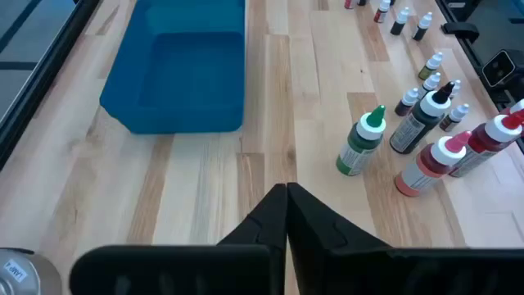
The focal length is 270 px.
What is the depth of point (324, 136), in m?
0.387
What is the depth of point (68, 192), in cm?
34.1
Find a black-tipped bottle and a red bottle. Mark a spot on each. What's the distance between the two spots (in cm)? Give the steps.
Black-tipped bottle: at (424, 117), depth ≈ 30.6 cm
Red bottle: at (495, 133), depth ≈ 28.0 cm
Offset in the image plane ≈ 6.4 cm
Depth offset = 30.6 - 28.0 = 2.6 cm
Total distance = sqrt(offset in the image plane^2 + depth offset^2) = sqrt(6.4^2 + 2.6^2) = 6.9 cm
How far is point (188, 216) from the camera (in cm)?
32.6
